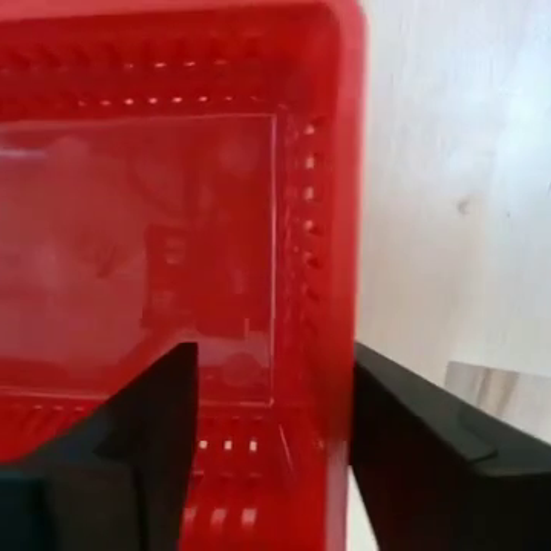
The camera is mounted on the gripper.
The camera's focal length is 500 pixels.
How far am I from the red basket near 43,178, measured at the fingertips? Tell me briefly.
I estimate 0.111 m.

